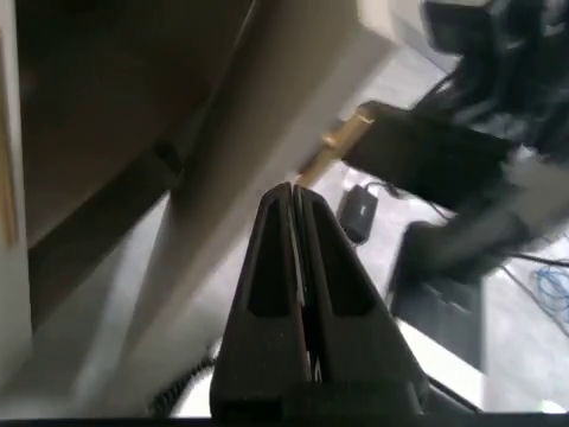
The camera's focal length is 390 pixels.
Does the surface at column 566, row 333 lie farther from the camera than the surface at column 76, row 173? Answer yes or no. Yes.
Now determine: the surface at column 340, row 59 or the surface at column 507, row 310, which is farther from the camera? The surface at column 507, row 310.
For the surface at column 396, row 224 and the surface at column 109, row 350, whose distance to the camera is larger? The surface at column 396, row 224.
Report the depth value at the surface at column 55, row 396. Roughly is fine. About 24 in.
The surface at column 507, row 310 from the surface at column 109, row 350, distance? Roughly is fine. About 47 in.
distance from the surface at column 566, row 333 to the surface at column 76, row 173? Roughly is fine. About 63 in.
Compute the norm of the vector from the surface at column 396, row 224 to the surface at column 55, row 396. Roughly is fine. About 40 in.
